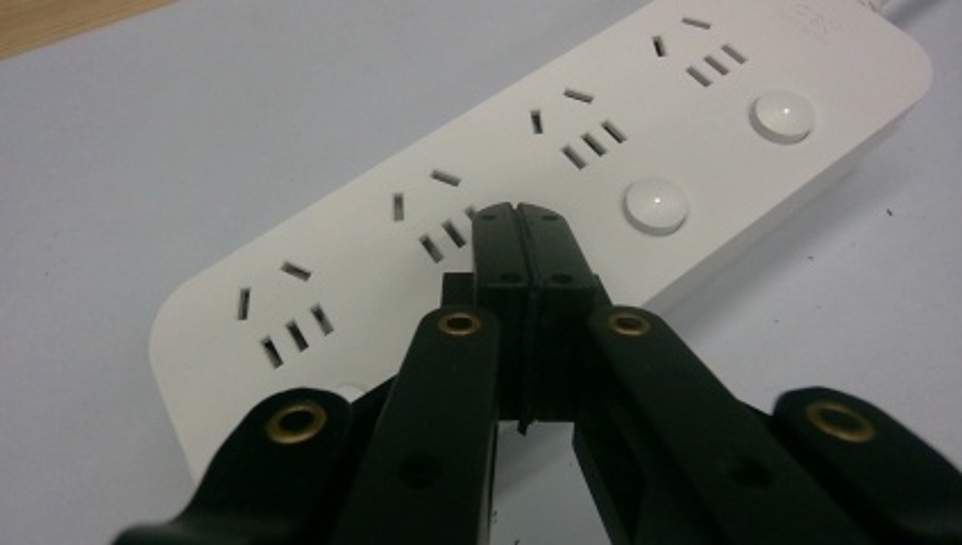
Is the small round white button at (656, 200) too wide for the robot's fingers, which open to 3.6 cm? No
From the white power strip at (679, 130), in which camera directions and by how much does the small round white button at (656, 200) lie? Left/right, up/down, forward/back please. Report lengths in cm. Left 0.9 cm; down 1.9 cm; back 0.9 cm
